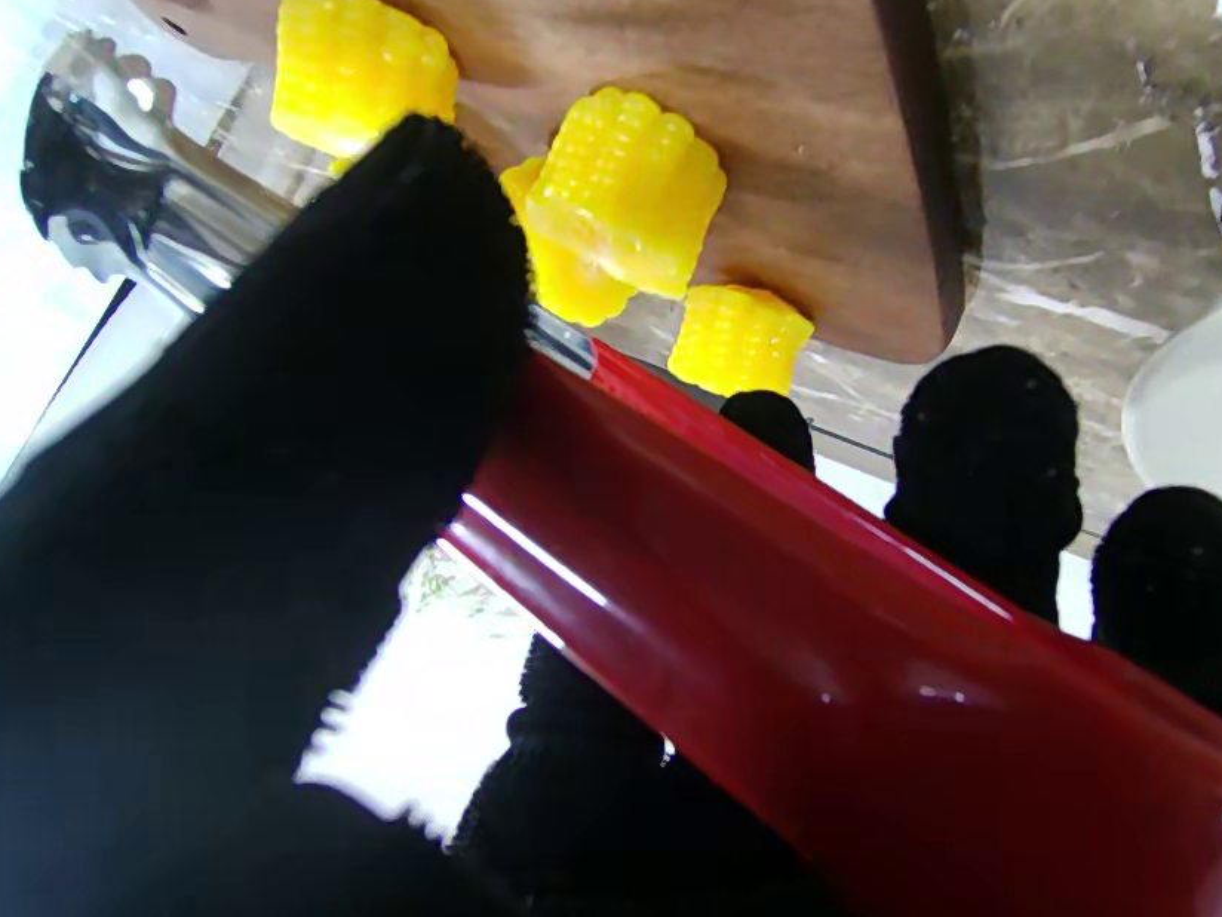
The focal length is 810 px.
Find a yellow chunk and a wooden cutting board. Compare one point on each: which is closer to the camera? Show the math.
Yellow chunk: pixel (628, 195), depth ≈ 19.6 cm
Wooden cutting board: pixel (771, 39), depth ≈ 15.5 cm
Compare the depths: 15.5 < 19.6
Answer: wooden cutting board
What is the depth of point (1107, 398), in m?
0.260
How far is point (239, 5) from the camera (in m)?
0.255
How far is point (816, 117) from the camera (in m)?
0.172
